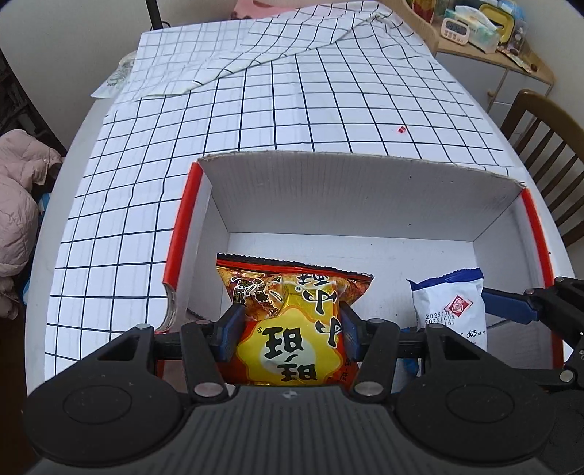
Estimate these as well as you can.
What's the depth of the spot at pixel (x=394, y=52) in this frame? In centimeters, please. Roughly 45.5 centimeters.
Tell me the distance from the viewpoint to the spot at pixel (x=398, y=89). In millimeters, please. Roughly 396 millimeters.
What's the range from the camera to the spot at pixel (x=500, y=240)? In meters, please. Roughly 0.213 meters.
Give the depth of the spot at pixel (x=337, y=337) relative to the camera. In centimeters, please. Roughly 12.5 centimeters.
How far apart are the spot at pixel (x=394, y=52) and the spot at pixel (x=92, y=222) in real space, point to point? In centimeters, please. Roughly 64.7 centimeters.
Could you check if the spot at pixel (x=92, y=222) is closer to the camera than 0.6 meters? Yes.
